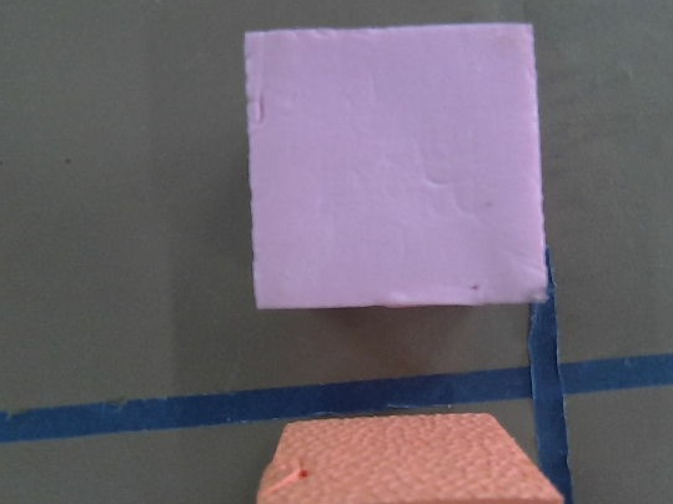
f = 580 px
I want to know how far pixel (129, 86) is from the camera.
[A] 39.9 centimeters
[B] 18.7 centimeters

B

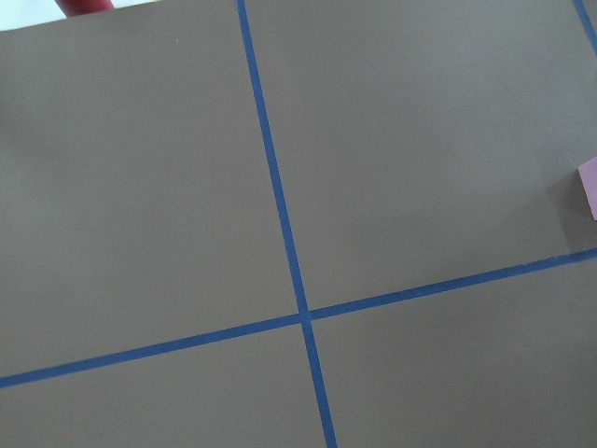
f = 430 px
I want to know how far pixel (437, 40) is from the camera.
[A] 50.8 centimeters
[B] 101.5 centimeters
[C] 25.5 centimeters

A

